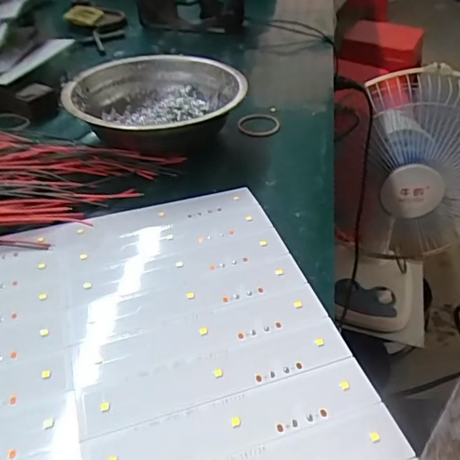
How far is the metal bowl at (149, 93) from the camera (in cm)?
35.6
